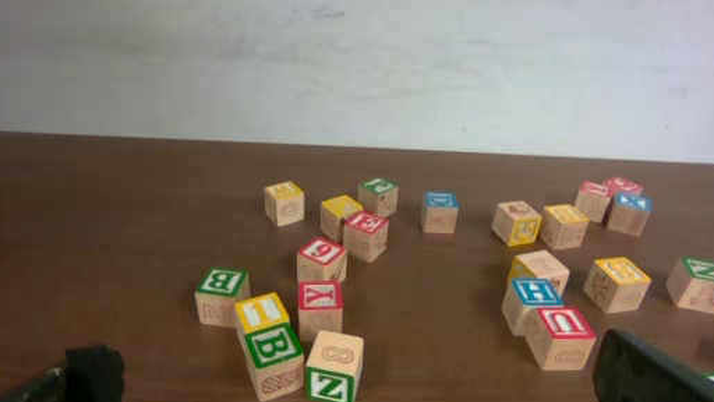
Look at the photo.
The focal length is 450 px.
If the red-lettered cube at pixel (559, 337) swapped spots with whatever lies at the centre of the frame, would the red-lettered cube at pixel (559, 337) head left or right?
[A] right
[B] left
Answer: B
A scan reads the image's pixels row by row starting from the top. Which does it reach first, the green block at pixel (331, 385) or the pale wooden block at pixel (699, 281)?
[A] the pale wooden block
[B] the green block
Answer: A
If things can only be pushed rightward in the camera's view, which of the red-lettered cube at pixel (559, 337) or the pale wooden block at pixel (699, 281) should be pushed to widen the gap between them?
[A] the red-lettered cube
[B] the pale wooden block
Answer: B
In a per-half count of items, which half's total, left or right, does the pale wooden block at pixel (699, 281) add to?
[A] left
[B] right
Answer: B
